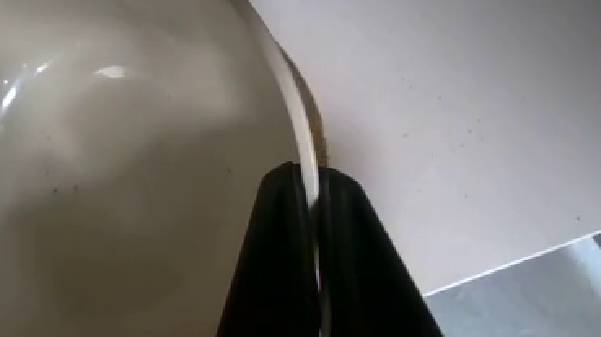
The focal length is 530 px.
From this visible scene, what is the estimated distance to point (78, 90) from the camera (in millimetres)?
178

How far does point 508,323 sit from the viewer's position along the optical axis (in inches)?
21.33

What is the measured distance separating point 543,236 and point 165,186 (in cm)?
12.1

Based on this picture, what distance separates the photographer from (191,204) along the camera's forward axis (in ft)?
0.58

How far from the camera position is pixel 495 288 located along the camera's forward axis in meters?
0.55

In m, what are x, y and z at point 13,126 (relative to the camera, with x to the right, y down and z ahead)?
(-0.097, -0.014, 0.177)

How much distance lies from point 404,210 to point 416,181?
1.0 cm

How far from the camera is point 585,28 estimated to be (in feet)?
0.57

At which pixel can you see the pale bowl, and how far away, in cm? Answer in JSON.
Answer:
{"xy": [28, 183], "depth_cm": 17.8}

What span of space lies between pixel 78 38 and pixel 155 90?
0.097 ft

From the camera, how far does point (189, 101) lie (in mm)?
172

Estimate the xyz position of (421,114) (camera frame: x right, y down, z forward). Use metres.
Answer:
(0.039, -0.018, 0.180)

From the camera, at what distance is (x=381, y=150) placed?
0.18 m

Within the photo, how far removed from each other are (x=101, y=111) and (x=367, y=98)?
90 mm

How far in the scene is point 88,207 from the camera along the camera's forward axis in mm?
181
